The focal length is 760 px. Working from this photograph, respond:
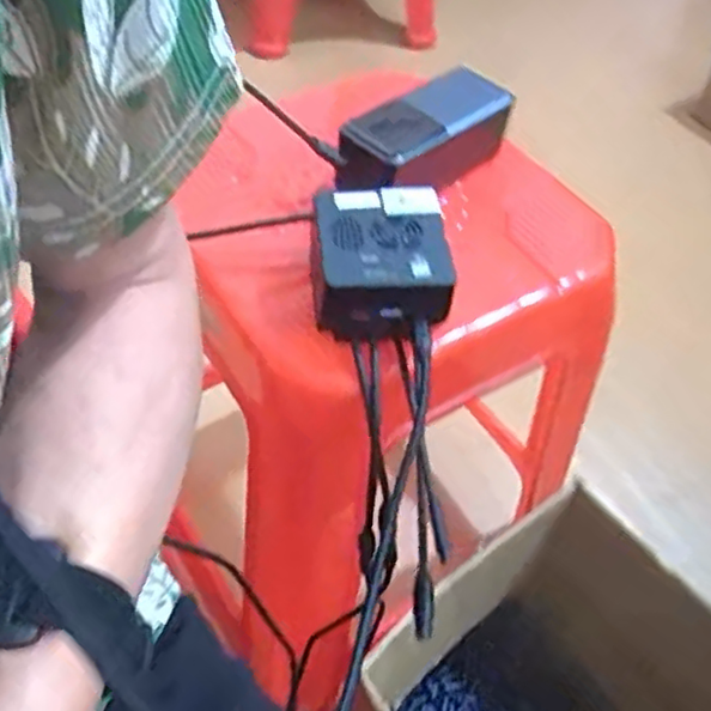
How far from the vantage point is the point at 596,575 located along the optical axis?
0.673 m

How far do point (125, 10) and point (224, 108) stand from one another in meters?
0.059

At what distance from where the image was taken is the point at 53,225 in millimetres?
237

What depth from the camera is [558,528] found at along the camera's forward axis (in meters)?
0.681

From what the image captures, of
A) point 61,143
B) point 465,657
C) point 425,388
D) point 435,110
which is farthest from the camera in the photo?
point 465,657

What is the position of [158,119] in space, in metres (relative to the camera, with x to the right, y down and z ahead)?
(-0.061, -0.073, 0.237)

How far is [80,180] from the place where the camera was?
0.225 meters

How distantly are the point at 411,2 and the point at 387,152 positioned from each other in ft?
4.260

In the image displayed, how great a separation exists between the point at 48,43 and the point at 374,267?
23.7 cm

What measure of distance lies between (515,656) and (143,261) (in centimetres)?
59.1

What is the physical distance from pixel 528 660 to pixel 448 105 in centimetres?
51.2

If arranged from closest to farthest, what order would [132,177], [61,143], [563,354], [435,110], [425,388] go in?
[61,143] < [132,177] < [425,388] < [435,110] < [563,354]

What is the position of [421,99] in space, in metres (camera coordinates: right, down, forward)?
(0.044, -0.170, 0.508)

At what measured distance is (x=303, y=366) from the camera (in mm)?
428

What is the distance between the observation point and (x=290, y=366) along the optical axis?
1.406 ft

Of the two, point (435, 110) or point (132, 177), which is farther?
point (435, 110)

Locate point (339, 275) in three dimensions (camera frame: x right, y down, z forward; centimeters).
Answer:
(-0.9, -4.3, 40.8)

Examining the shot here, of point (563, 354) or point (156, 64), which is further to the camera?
point (563, 354)

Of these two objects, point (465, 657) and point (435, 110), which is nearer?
point (435, 110)

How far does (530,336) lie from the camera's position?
557 mm

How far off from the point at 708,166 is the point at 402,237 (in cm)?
132.3

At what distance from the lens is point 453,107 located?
0.498 metres

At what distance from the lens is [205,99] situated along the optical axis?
9.91 inches
